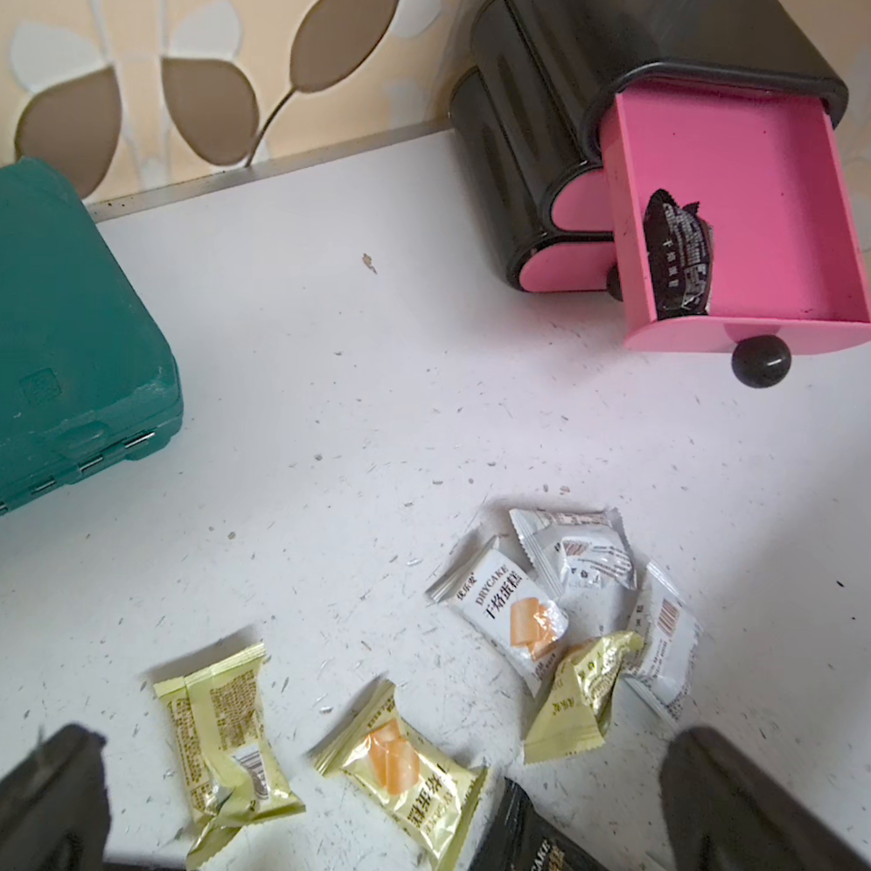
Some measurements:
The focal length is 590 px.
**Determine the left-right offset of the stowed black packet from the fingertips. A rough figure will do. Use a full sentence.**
To line the gripper up with the stowed black packet, it needs to move 7 inches right.

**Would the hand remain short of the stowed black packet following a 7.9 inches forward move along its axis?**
yep

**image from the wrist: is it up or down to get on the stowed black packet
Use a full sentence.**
Seen from the hand camera, aiming at the stowed black packet calls for a shift up.

